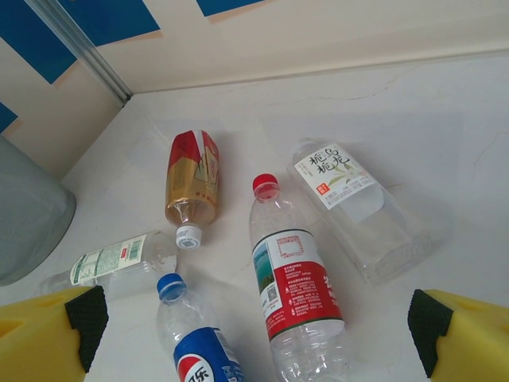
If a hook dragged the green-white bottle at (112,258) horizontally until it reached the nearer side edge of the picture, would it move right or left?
Left
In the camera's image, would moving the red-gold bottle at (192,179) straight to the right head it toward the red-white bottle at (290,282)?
Yes
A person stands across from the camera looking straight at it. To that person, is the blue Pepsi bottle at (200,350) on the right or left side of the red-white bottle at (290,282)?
Right
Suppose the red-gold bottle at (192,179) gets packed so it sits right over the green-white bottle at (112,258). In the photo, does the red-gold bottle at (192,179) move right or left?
Left
